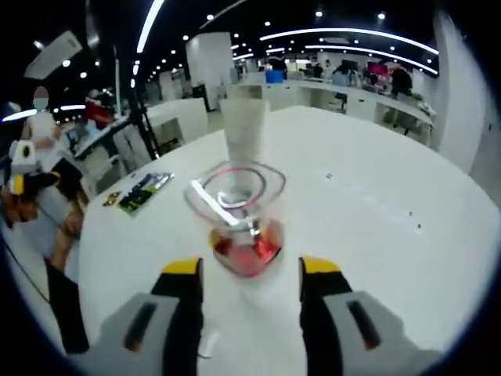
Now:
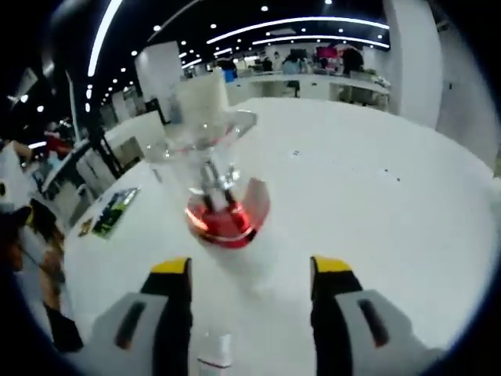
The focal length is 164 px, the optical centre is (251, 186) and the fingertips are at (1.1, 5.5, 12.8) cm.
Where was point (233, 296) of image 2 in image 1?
[235, 303]
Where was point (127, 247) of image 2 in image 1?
[150, 231]
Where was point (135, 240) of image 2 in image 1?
[158, 226]
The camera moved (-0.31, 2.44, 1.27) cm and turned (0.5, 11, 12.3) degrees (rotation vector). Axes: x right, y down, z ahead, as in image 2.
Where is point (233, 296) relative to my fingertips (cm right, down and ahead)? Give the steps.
In image 1: (235, 303)
Lens distortion: too large to triangulate
Estimated depth ≈ 14.7 cm
Right of the camera ≈ -2.0 cm
Down from the camera ≈ 11.8 cm
Offset = (right, down, depth) − fingertips = (-2.0, 11.8, 14.7) − (1.1, 5.5, 12.8) = (-3.1, 6.3, 1.9) cm
Would closing now pinch that exact spot? no
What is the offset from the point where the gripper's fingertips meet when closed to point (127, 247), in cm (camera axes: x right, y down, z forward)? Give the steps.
In image 1: (150, 231)
Lens distortion: too large to triangulate
Estimated depth ≈ 21.0 cm
Right of the camera ≈ -21.5 cm
Down from the camera ≈ 10.6 cm
Offset = (right, down, depth) − fingertips = (-21.5, 10.6, 21.0) − (1.1, 5.5, 12.8) = (-22.6, 5.1, 8.2) cm
Would closing now pinch that exact spot? no
